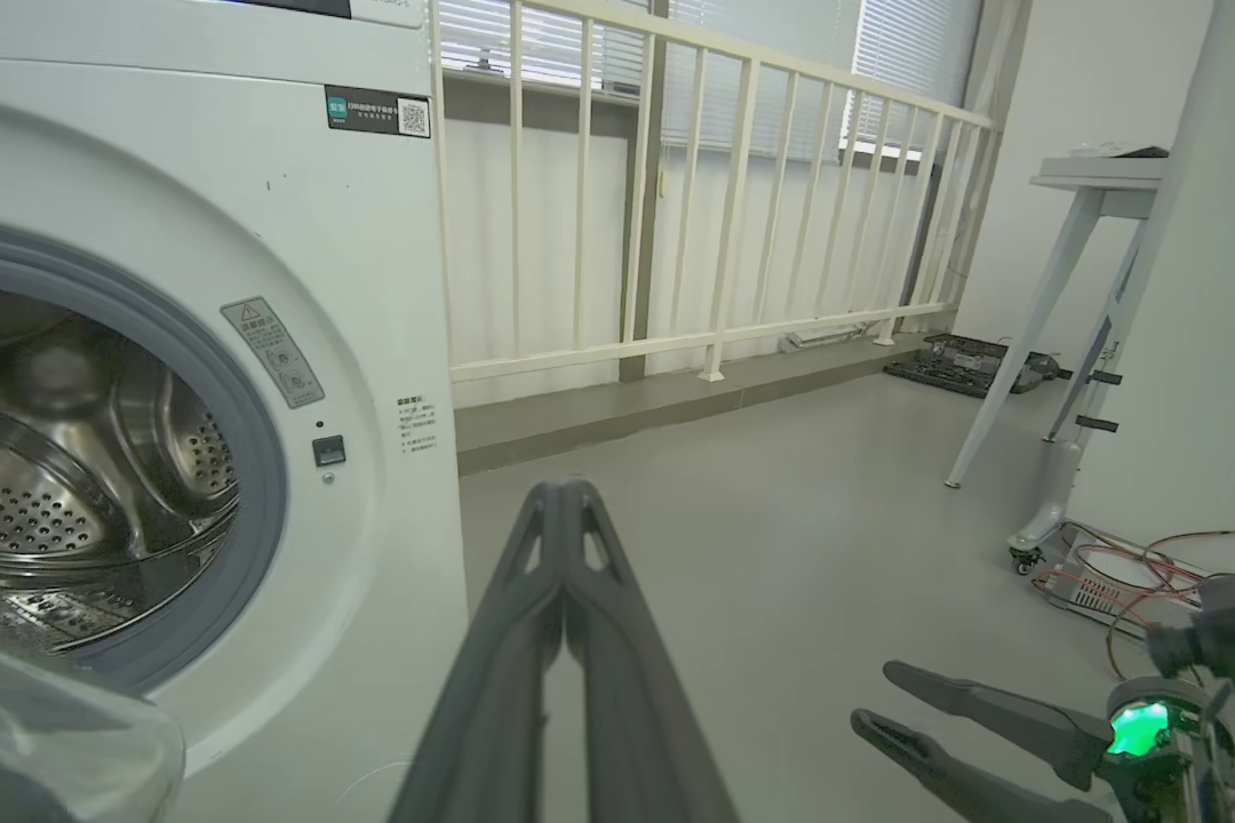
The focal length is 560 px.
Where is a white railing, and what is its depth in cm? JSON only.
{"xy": [861, 272], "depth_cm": 206.7}
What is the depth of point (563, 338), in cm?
151.8
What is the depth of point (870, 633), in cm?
85.1
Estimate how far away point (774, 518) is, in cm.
115.5
